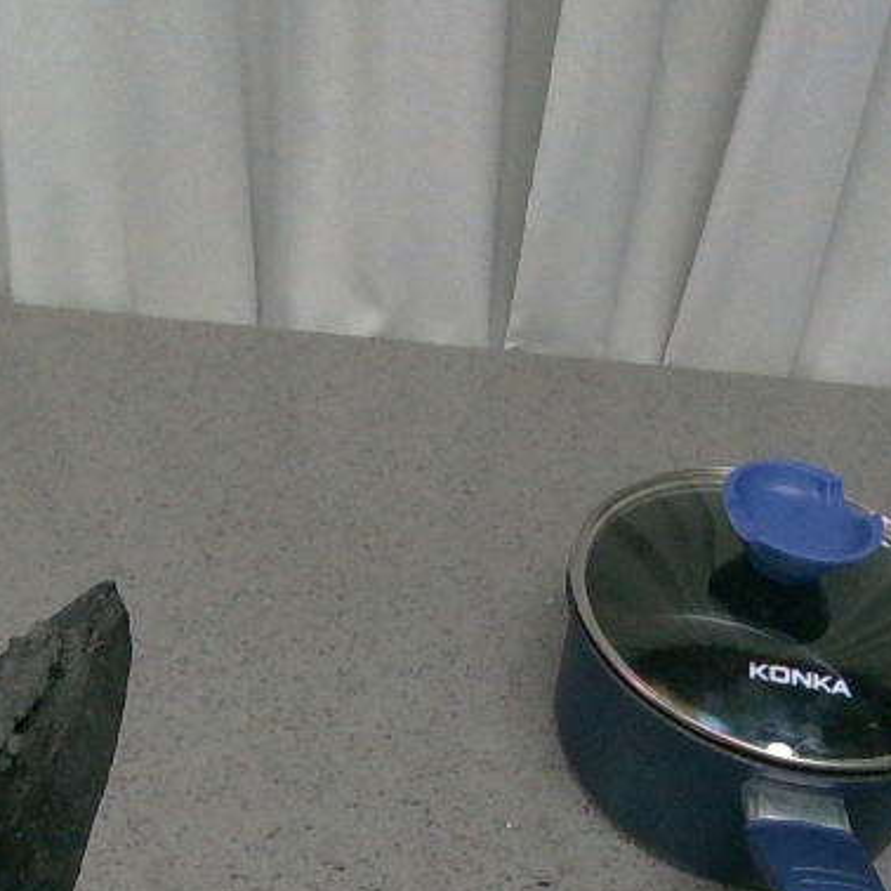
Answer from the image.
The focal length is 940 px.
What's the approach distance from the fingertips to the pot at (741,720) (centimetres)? 15.5 centimetres
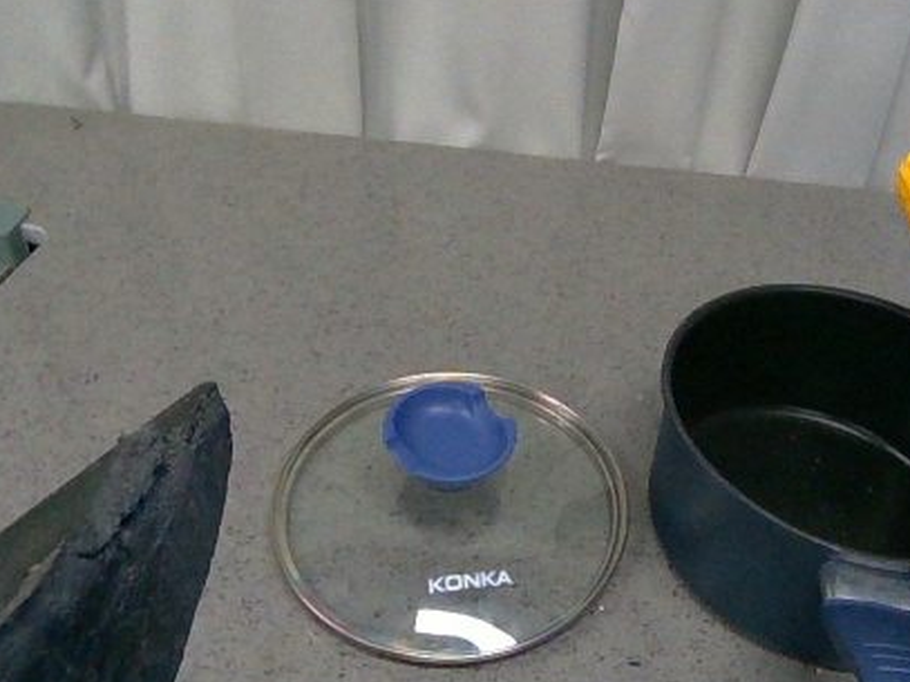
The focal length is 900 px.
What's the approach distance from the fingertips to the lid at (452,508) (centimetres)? 23.0 centimetres
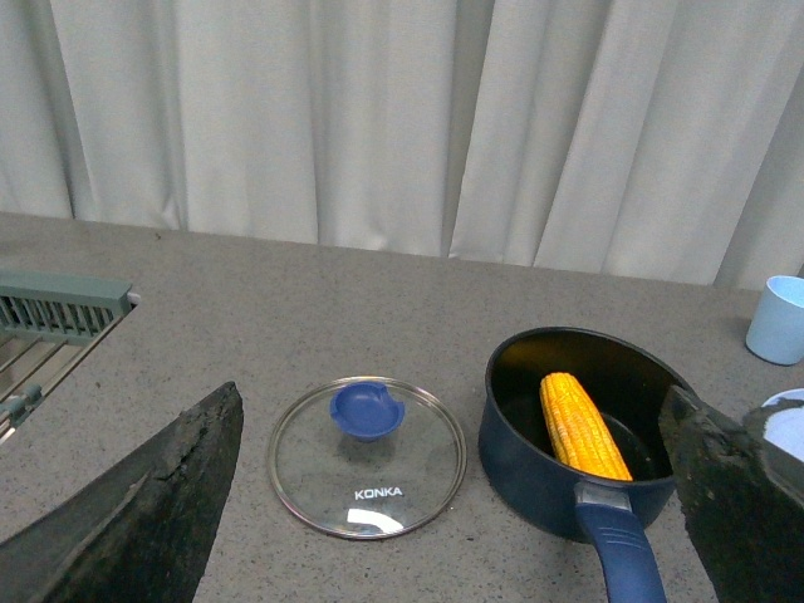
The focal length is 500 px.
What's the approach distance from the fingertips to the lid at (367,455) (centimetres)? 22.7 centimetres
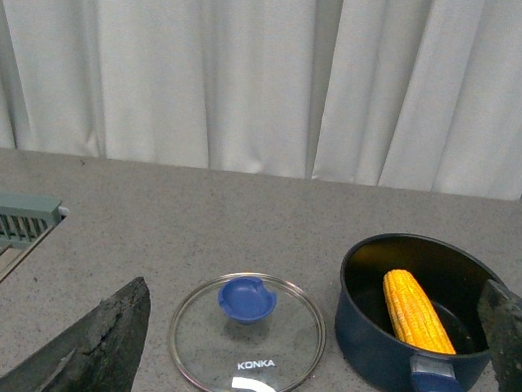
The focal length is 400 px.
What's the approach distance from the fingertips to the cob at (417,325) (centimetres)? 19.8 centimetres
